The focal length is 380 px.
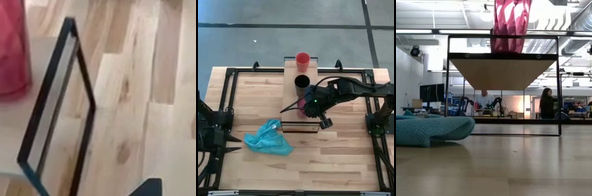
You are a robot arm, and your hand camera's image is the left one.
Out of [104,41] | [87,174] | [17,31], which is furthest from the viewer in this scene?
[104,41]

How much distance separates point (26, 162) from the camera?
37.3 cm

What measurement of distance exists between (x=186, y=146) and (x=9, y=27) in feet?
1.003

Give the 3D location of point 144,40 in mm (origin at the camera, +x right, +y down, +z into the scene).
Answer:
(87, -104, 705)

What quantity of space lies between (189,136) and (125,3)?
13.06 inches

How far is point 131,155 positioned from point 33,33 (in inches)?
12.63

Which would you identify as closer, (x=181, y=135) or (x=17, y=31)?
(x=17, y=31)

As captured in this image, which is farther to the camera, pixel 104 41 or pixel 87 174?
pixel 104 41

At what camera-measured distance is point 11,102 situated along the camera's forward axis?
17.79 inches

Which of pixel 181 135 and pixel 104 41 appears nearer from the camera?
pixel 181 135

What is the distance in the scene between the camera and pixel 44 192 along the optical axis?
419mm

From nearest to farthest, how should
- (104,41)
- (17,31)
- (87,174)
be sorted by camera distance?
1. (17,31)
2. (87,174)
3. (104,41)

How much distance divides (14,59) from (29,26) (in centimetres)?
37.5

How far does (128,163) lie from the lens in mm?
551

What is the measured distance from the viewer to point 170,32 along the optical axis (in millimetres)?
710

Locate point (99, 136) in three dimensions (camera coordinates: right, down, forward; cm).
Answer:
(0.4, 5.9, 58.7)

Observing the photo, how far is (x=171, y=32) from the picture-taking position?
71.0 centimetres

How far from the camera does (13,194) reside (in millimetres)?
547

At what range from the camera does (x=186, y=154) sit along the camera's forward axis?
54.6cm

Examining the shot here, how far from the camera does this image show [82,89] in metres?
0.651

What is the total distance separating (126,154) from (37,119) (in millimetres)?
202

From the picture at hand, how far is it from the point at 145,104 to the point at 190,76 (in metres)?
0.096

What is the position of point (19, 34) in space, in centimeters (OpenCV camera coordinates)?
(-7.2, -5.9, 38.9)
